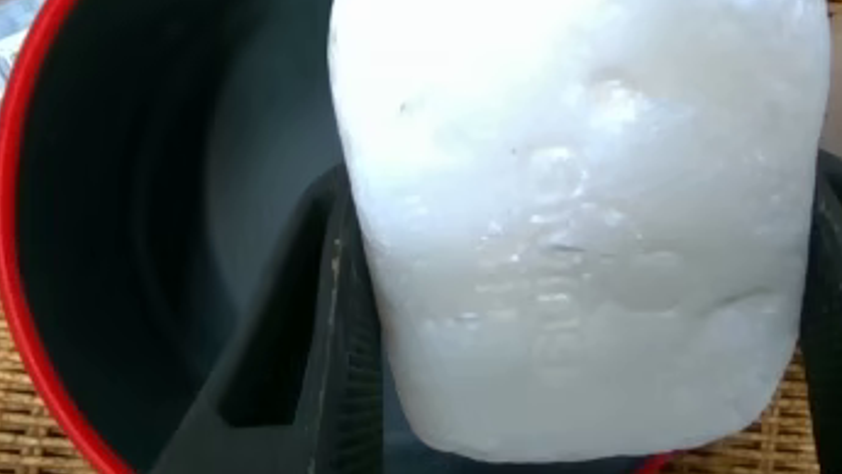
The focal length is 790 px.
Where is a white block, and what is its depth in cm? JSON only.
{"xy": [584, 30], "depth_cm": 9.3}
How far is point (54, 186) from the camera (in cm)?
14.8
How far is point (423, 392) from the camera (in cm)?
12.2
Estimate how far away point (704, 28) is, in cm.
9.4
